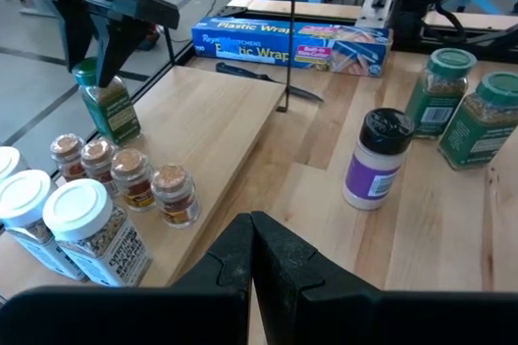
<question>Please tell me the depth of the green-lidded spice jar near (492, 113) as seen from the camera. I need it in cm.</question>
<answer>Maybe 32.6 centimeters.</answer>
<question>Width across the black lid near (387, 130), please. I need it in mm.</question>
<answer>About 42 millimeters across.</answer>
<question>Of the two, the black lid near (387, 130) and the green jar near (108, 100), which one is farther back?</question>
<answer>The green jar is further.</answer>
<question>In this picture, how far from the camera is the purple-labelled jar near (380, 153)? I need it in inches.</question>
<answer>11.8 inches, roughly.</answer>
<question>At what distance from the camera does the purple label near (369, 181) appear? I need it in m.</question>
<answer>Somewhere near 0.328 meters.</answer>
